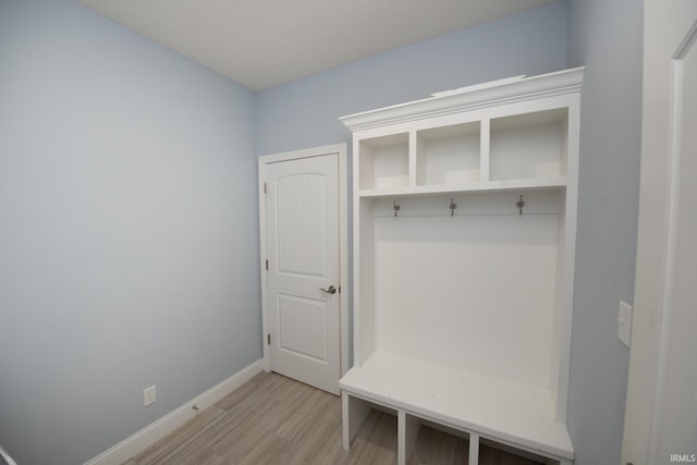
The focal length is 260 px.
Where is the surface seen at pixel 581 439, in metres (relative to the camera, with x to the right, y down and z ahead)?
(0.94, 0.84, 1.03)

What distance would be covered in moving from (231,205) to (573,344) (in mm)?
2495

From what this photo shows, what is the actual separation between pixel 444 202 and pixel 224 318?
205 centimetres

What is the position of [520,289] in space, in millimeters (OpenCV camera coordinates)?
(1032, 341, 1535)

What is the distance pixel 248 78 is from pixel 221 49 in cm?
40

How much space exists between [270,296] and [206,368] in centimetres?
76

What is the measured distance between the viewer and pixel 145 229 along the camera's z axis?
1.73 metres

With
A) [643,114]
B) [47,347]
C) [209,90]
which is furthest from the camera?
[209,90]

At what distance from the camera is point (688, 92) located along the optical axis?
51cm

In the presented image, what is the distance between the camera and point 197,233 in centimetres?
204

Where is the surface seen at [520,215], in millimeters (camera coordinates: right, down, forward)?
(1018, -103, 1515)

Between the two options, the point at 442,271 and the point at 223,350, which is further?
the point at 223,350

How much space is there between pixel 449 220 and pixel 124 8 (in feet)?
7.59

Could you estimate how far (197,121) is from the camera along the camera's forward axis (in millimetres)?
2014

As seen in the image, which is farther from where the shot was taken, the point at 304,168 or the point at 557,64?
the point at 304,168

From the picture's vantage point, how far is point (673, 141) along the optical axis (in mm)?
542

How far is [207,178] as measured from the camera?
2.09 meters

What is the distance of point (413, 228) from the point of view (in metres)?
1.81

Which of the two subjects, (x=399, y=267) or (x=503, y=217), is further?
(x=399, y=267)

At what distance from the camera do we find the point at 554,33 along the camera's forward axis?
4.77ft

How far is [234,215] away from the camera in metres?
2.32

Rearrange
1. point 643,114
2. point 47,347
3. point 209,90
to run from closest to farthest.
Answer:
1. point 643,114
2. point 47,347
3. point 209,90

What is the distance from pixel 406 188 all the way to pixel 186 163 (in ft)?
5.44
